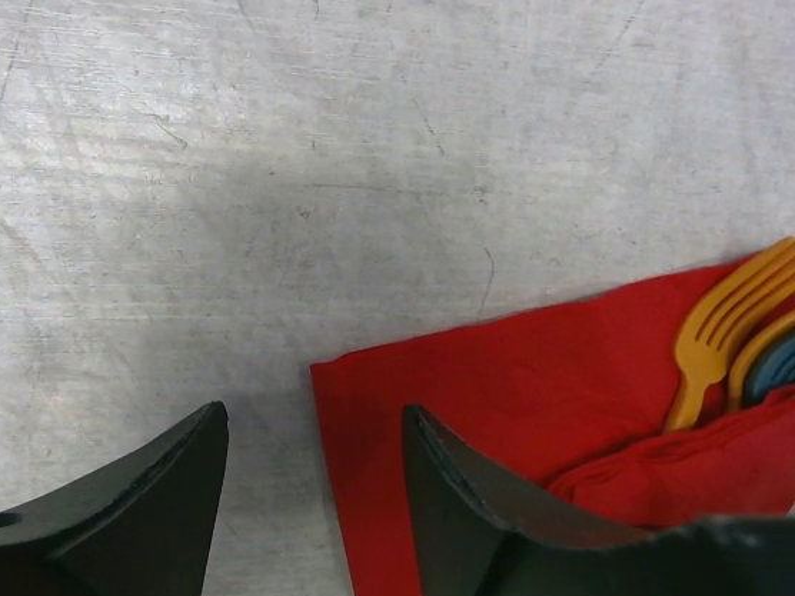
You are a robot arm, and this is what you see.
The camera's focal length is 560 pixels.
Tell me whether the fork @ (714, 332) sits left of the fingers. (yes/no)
no

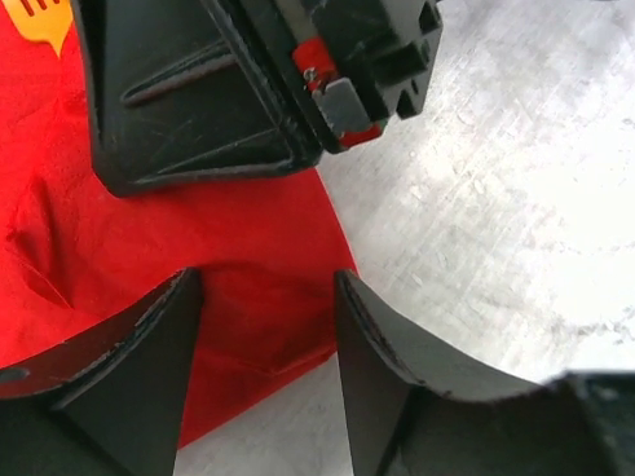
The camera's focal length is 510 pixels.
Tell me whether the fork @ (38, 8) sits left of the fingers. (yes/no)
yes

